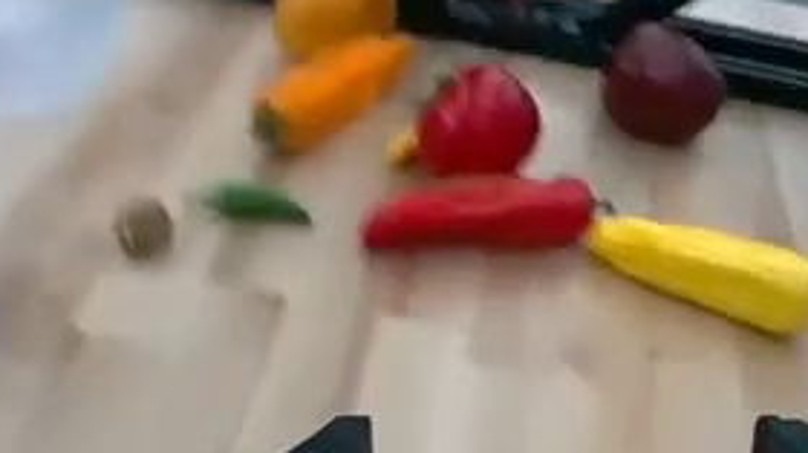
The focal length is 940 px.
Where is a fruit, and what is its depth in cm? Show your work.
Location: (662, 82)
Edges: (620, 47), (701, 129)
Size in pixels = √((701 - 620)² + (129 - 47)²) = 115 px
Actual size ≈ 7.1 cm
Distance = focal length × actual size / size in pixels = 940 × 7.1 / 115 = 58.0 cm
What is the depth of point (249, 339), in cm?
42.1
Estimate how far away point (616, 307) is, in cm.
47.6
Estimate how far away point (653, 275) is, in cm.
48.2
